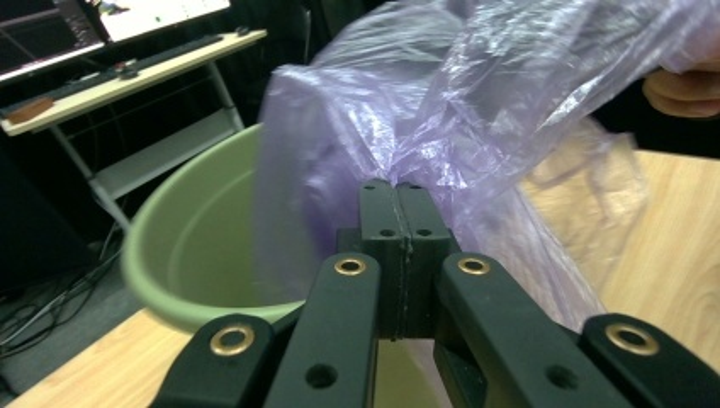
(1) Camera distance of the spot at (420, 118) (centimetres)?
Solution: 13.9cm
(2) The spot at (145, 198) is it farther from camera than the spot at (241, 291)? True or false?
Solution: true
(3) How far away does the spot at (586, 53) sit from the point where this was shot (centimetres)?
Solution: 12.8cm
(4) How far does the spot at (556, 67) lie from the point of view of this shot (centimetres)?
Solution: 12.9cm
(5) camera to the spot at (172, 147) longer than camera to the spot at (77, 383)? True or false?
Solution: true
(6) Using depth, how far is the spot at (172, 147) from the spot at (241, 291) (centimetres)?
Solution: 187.4cm
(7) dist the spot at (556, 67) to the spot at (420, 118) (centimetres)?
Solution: 5.0cm
